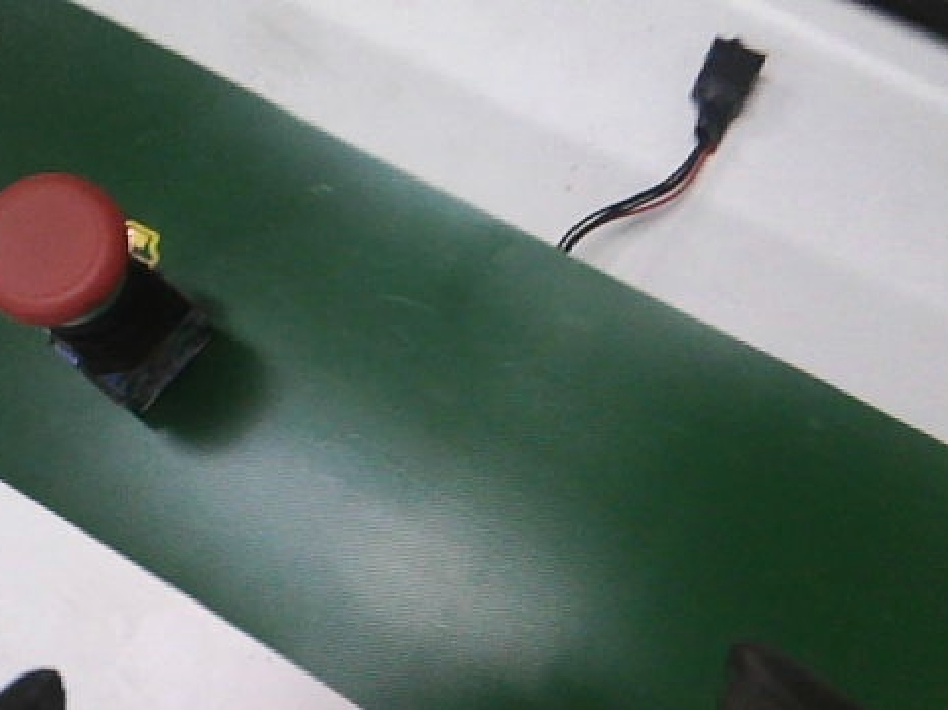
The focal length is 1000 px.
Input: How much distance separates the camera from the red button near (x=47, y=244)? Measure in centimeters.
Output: Close to 21.6 centimeters.
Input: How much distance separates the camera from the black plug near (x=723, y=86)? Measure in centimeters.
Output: Close to 36.6 centimeters.
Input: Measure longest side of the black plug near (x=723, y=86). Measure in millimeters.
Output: My estimate is 37 millimeters.
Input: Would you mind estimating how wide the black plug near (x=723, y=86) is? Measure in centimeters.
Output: Best guess: 1.8 centimeters.
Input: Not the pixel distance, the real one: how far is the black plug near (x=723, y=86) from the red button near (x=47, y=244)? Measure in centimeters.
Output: Best guess: 26.2 centimeters.
